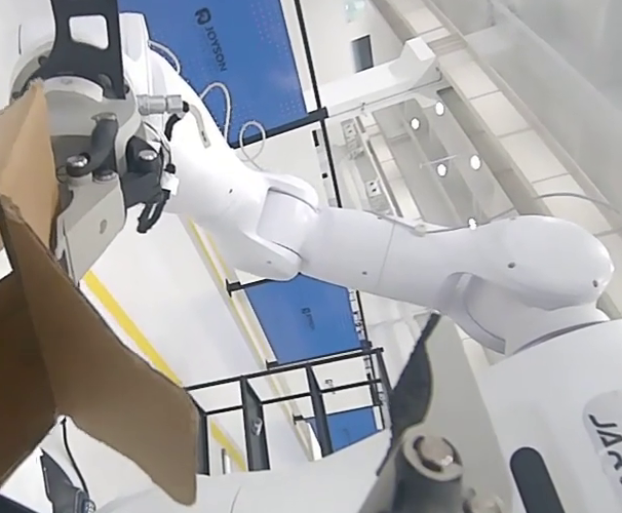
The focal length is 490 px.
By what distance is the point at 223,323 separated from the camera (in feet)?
12.76

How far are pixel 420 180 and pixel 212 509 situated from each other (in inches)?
226.09

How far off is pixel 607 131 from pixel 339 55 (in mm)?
2840

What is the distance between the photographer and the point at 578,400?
37.8cm

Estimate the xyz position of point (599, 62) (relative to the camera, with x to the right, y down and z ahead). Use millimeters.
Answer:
(2277, -1551, 4664)

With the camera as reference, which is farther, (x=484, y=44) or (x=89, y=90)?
(x=484, y=44)

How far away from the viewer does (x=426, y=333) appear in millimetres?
120

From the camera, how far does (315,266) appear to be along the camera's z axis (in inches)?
21.34

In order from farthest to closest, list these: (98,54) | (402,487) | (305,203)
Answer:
(305,203)
(98,54)
(402,487)

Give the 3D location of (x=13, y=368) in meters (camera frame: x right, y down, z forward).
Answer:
(-0.079, 0.030, 0.118)

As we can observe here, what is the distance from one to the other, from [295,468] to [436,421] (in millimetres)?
457

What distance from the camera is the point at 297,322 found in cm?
414.1

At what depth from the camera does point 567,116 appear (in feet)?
16.67

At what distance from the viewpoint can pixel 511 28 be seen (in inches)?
208.22

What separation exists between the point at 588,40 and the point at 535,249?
16.208 feet

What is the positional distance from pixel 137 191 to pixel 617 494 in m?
0.33

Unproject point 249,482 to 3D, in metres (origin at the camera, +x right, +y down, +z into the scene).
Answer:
(-0.059, 0.236, 0.499)

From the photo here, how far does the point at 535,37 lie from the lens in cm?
507.1

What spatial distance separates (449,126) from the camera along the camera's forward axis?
6.00 meters

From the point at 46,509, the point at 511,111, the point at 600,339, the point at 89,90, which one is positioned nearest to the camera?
the point at 89,90

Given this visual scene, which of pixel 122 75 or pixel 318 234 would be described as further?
pixel 318 234

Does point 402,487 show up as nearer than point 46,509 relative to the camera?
Yes
